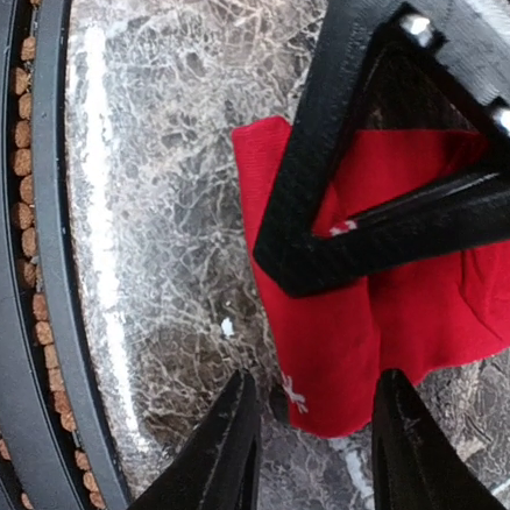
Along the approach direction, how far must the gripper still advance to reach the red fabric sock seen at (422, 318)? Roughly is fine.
4 centimetres
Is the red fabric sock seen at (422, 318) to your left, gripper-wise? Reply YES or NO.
NO
